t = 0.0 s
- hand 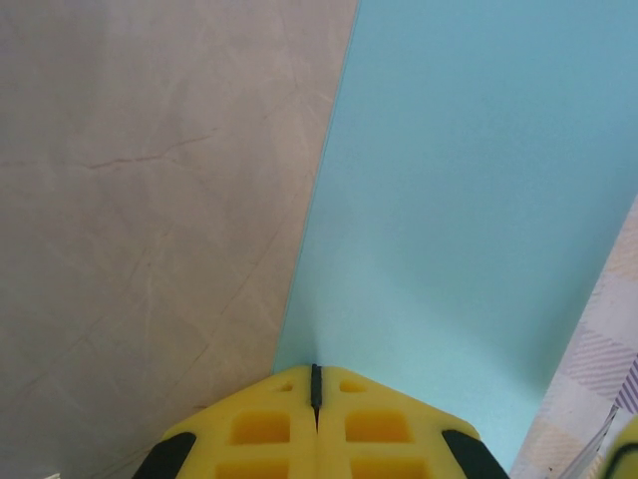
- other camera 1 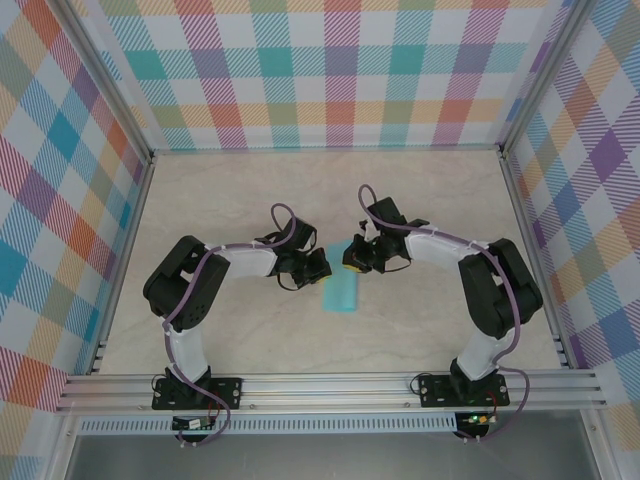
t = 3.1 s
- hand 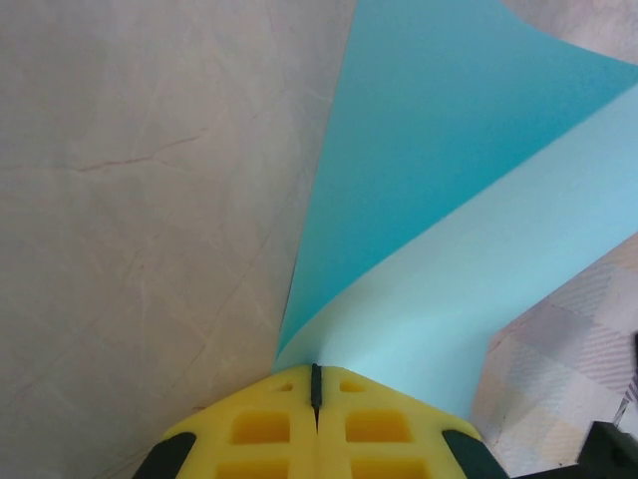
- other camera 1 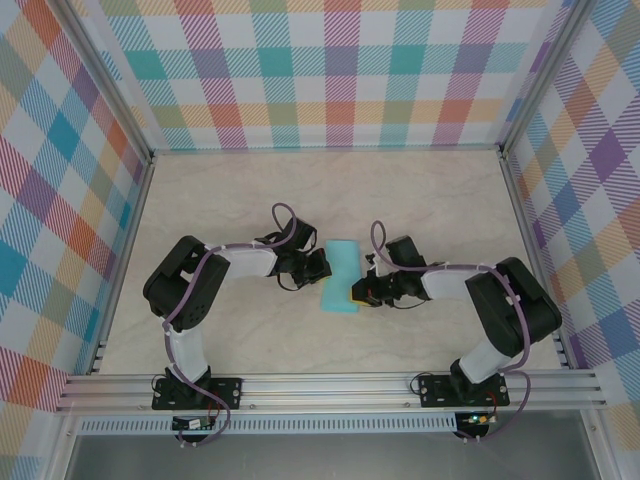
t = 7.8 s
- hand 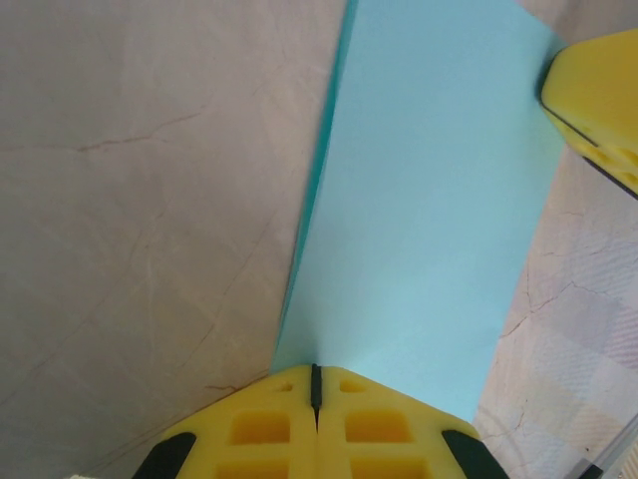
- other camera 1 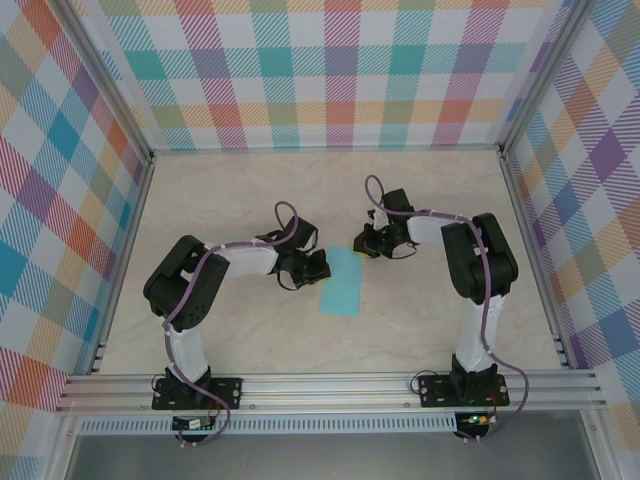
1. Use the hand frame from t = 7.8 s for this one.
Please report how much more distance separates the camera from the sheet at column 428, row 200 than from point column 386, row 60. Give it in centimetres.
2.2
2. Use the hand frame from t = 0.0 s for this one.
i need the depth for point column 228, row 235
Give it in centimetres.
6.7
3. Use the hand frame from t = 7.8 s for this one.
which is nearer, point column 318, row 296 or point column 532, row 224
point column 318, row 296
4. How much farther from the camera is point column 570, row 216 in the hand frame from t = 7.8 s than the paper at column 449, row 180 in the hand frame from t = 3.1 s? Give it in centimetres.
5.5
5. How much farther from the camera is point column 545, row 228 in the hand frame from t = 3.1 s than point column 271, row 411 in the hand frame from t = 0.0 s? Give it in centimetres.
7.6
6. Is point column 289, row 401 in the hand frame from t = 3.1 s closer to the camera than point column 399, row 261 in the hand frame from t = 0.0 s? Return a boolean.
true
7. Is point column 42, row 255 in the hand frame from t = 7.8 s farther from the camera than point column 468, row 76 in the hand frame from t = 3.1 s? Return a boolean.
false
